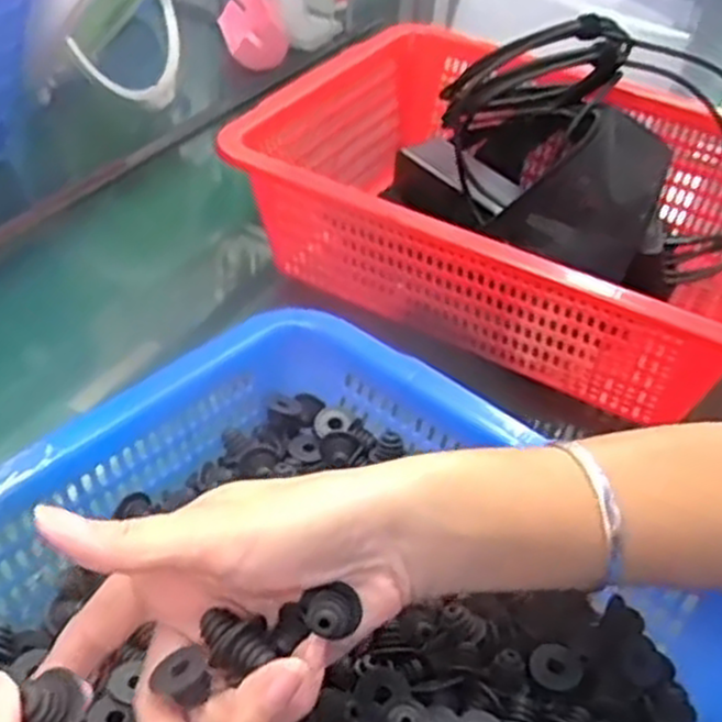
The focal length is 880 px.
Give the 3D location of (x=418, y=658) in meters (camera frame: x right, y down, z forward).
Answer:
(0.023, 0.121, 0.357)

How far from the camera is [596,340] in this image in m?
0.557

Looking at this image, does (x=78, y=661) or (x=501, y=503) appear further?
(x=501, y=503)

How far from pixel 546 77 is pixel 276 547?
1.745 feet

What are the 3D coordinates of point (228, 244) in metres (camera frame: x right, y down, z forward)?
(-0.188, -0.164, 1.239)

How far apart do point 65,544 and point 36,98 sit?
0.702 metres

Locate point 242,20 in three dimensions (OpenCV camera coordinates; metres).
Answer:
(-0.138, -0.395, 1.022)

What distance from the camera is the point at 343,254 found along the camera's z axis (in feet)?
2.054

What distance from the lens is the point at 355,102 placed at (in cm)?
74.8

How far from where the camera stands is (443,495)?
0.307 meters

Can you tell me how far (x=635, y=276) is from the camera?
0.670m

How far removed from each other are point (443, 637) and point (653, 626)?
96mm

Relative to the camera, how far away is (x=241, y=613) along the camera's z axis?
30.3 centimetres

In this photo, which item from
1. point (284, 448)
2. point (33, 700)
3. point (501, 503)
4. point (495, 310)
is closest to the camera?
point (33, 700)

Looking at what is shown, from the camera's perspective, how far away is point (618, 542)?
330 mm

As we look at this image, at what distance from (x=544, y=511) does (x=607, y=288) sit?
0.222 m

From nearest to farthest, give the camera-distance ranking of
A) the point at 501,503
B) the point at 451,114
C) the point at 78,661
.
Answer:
1. the point at 78,661
2. the point at 501,503
3. the point at 451,114

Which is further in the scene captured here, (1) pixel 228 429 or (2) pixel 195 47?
(2) pixel 195 47

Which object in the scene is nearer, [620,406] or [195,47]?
[620,406]

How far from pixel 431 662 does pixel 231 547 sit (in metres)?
0.125

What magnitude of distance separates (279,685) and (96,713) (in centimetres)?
12.3

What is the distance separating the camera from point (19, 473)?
0.368 metres

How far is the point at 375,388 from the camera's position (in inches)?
17.98
